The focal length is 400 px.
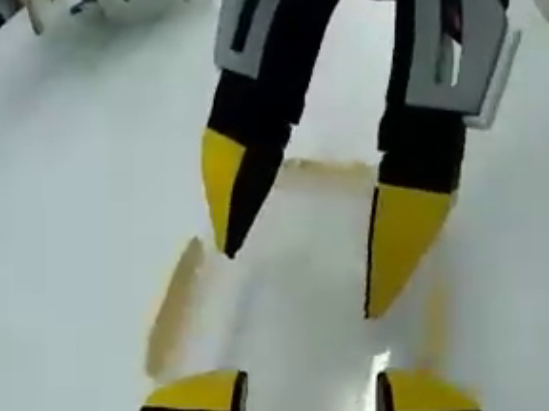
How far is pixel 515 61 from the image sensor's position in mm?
334

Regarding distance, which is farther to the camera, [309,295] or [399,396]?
[309,295]

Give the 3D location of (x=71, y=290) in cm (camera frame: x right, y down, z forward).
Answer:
(-15.5, 6.5, 27.6)

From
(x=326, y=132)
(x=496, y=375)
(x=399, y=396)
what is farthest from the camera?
(x=326, y=132)

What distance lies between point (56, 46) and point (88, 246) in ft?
1.565

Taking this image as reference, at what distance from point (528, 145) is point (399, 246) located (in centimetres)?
23.4

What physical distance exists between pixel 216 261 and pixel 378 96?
0.648 feet

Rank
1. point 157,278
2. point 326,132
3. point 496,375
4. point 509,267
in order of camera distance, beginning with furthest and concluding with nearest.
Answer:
point 326,132 > point 157,278 > point 509,267 > point 496,375

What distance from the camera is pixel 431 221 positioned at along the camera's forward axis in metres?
0.108

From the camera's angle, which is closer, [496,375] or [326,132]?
[496,375]

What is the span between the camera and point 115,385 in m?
0.225

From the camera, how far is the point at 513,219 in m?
0.237

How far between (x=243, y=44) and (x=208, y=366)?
0.178 m

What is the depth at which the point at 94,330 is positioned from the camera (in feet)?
0.825

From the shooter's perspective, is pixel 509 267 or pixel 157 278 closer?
pixel 509 267

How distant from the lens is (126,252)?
28.7cm

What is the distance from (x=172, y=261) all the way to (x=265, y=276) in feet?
0.225

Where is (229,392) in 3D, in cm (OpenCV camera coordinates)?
(-1.3, 5.2, 10.3)

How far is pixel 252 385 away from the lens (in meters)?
0.212

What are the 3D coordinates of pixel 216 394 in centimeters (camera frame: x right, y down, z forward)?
(-1.6, 5.1, 10.0)

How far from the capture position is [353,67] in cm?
36.7

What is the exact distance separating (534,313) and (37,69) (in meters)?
0.704

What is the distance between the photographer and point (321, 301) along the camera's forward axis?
235 mm
